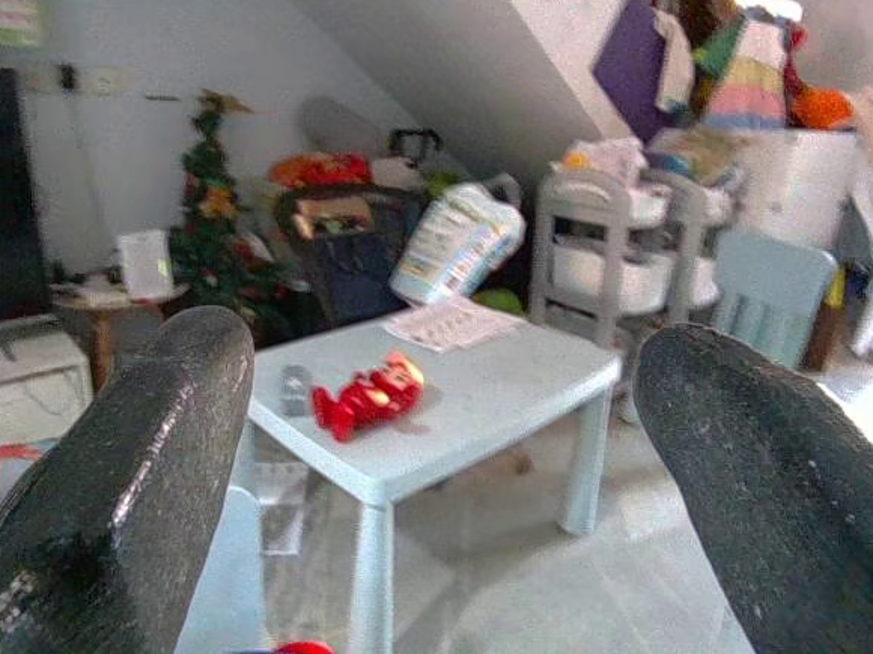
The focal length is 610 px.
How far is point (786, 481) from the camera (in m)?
0.068
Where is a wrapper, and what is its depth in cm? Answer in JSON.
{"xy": [366, 396], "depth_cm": 94.2}
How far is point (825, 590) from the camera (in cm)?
6.3
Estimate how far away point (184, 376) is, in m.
0.075
